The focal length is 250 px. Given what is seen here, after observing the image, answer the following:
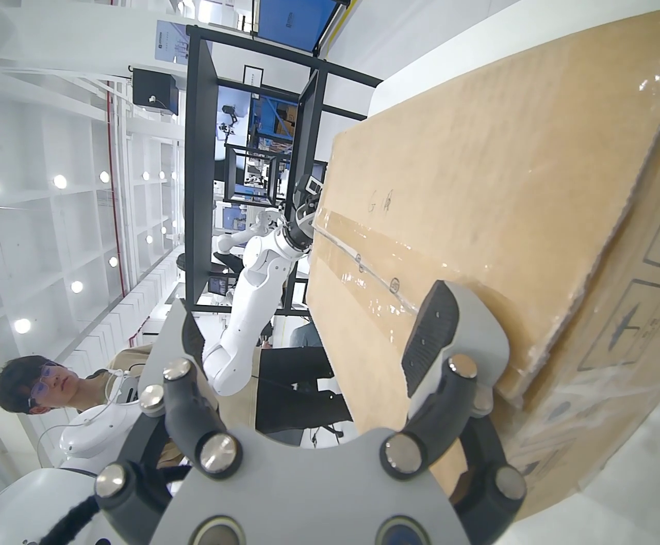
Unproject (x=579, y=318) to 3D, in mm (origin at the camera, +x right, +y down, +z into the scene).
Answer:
(76, 14, 68)

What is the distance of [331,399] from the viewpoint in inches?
40.96

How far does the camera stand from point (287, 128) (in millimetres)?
3587

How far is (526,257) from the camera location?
0.078 meters

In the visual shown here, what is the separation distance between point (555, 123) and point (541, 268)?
0.045 meters

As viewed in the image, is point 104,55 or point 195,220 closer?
point 195,220

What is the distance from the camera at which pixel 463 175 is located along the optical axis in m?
0.104

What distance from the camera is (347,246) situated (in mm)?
225

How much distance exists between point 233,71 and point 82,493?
4.306m

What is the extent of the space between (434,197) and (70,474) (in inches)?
23.83

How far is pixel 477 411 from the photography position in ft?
0.235

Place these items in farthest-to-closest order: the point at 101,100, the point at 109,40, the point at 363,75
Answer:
1. the point at 101,100
2. the point at 109,40
3. the point at 363,75

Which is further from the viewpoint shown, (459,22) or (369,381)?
(459,22)

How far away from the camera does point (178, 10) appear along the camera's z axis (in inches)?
128.38

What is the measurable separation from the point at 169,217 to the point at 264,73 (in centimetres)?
339.0

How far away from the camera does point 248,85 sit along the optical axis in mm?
870

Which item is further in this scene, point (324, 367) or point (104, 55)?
point (104, 55)

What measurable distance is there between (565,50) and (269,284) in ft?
1.602

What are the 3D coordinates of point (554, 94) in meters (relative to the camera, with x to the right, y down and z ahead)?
(0.072, -0.055, 0.069)

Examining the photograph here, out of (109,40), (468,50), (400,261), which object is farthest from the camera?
(109,40)

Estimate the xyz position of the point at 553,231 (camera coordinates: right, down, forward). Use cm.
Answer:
(6.9, -1.2, 7.1)

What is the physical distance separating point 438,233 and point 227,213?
4305 mm

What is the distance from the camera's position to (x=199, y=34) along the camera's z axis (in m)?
0.561
